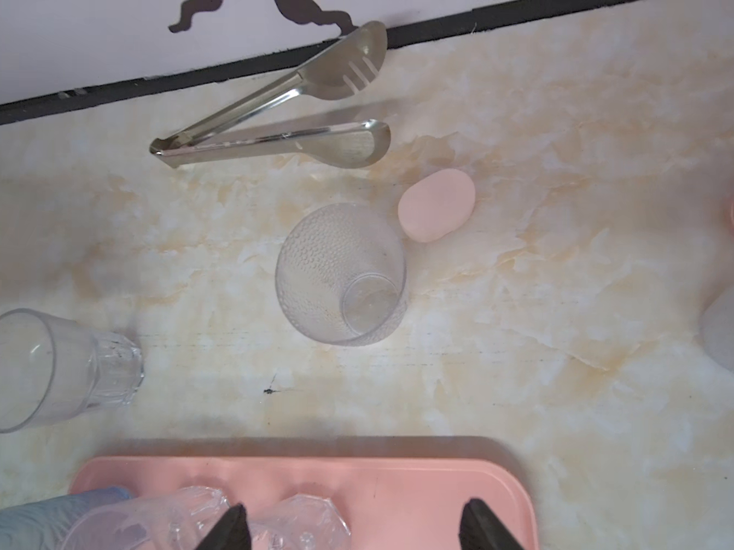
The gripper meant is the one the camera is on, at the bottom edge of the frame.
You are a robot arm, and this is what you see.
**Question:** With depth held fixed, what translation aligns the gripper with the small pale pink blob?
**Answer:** Right by 64 mm and up by 31 mm

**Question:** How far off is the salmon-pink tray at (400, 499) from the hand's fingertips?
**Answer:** ~191 mm

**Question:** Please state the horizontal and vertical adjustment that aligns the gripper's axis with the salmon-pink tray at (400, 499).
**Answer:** Right by 35 mm and down by 146 mm

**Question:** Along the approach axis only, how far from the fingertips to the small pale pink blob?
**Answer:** ~217 mm

